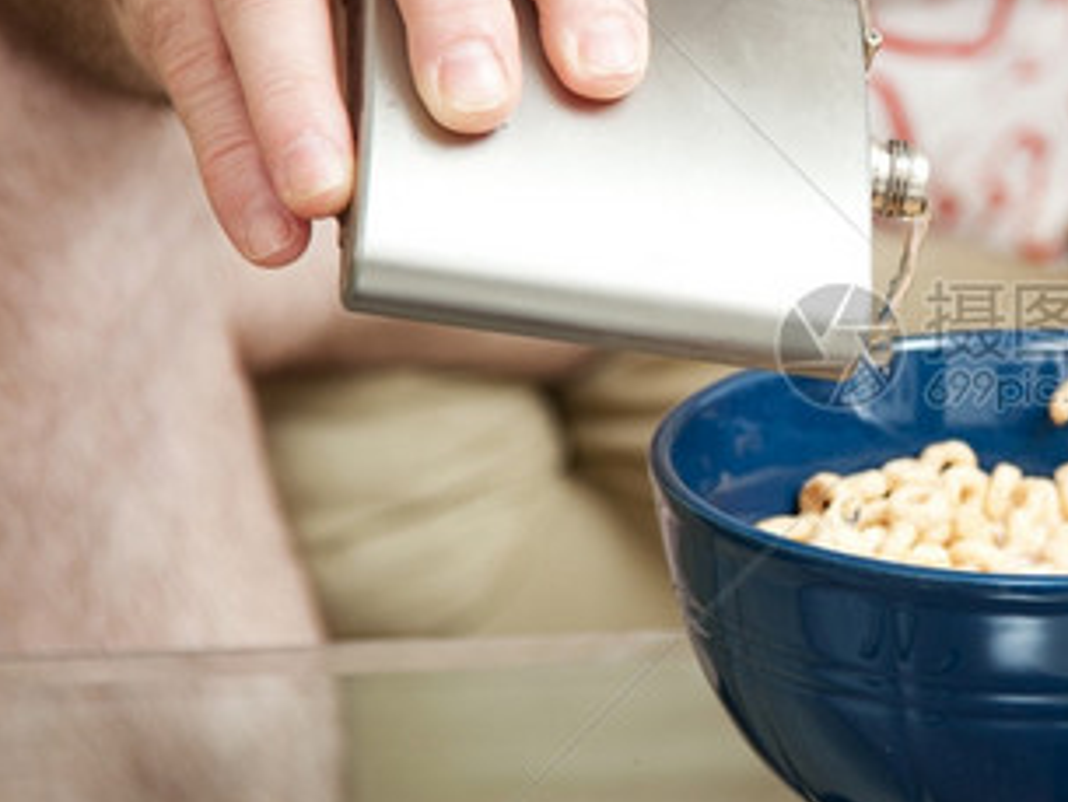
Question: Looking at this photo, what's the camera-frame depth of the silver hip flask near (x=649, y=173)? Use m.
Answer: About 0.59m from the camera.

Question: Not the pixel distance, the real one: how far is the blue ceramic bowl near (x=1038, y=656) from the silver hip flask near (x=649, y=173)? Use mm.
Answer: My estimate is 119mm.

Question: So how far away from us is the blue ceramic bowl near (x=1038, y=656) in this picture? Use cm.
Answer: About 56cm.

